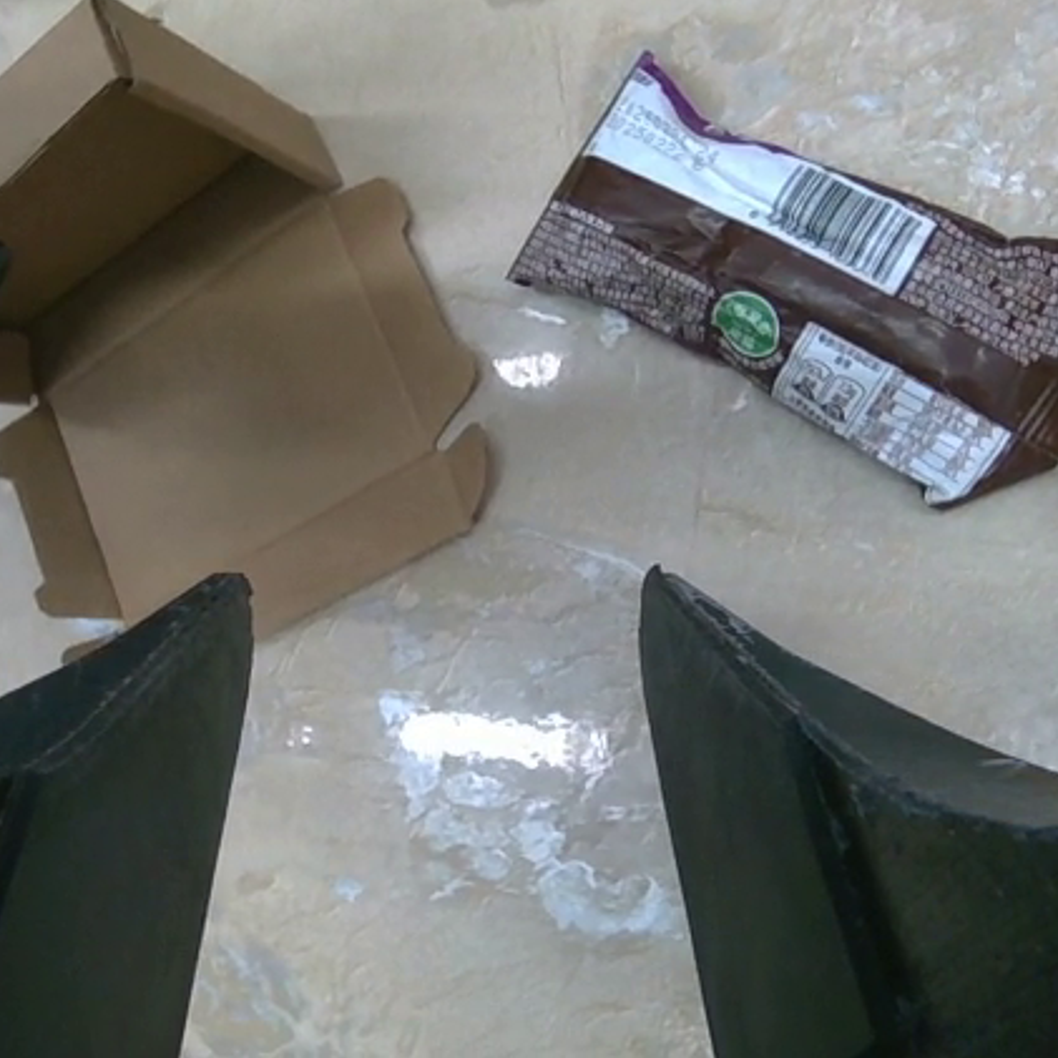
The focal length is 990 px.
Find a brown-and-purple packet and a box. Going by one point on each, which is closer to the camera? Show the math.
Brown-and-purple packet: pixel (913, 330), depth ~ 19.6 cm
Box: pixel (219, 332), depth ~ 29.8 cm
Comparison: 19.6 < 29.8
Closer: brown-and-purple packet
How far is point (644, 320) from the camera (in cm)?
23.0
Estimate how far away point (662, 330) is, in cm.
23.0
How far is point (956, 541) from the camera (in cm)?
21.1
